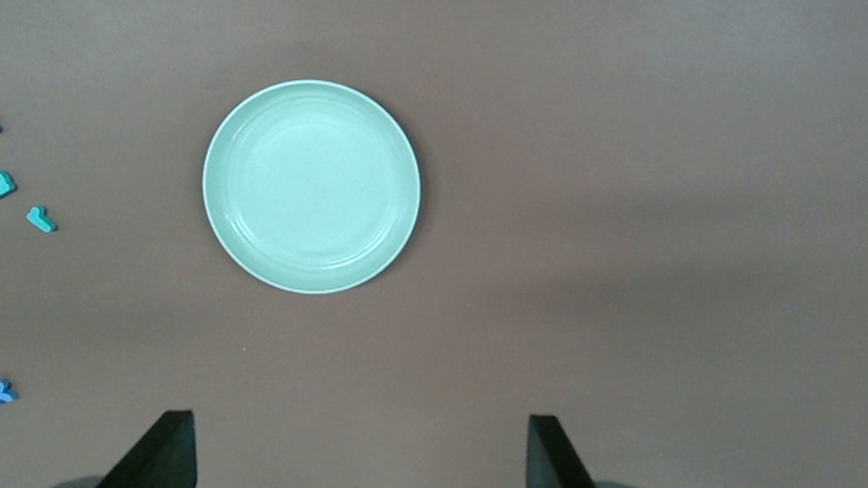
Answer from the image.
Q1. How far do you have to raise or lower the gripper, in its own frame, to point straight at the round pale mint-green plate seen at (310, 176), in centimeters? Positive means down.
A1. -5.9

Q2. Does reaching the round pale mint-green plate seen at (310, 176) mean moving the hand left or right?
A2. left

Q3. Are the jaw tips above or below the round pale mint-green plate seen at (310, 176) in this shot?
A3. below

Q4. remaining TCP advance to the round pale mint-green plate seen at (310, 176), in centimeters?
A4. 37.9

